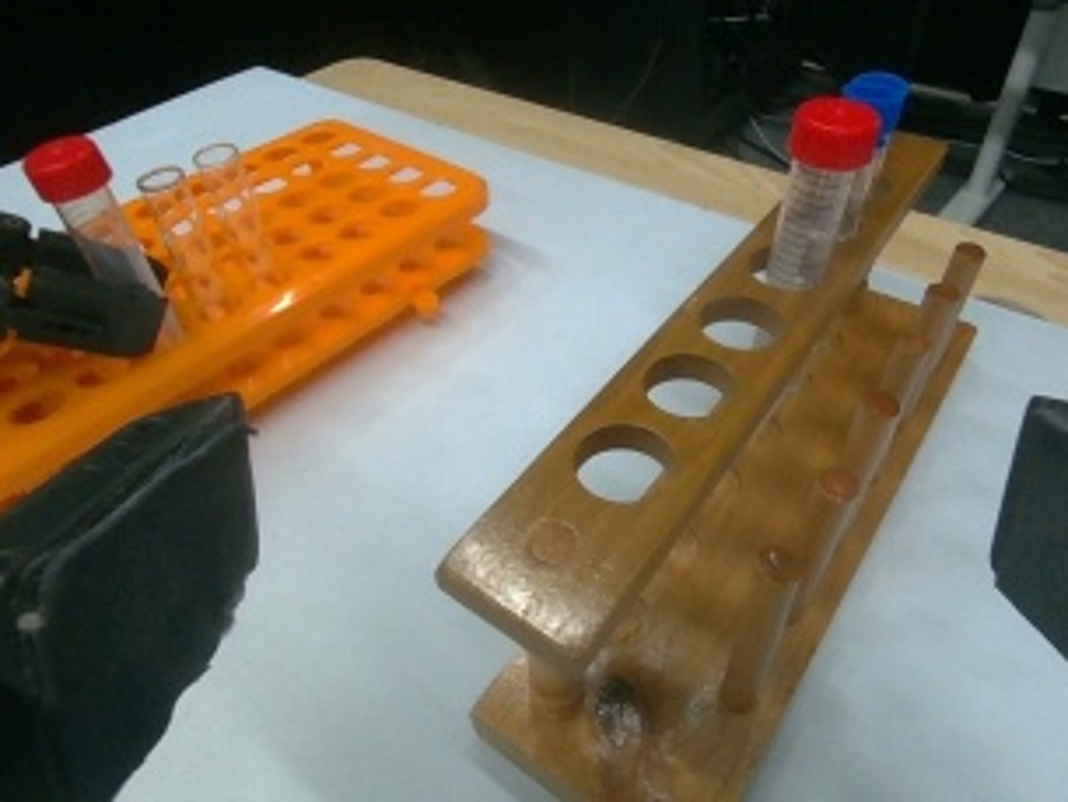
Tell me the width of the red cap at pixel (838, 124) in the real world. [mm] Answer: 20 mm
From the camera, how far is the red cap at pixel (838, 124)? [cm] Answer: 18.5 cm
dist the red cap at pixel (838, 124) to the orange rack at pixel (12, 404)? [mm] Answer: 262 mm
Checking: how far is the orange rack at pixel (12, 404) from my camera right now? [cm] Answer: 24.6 cm
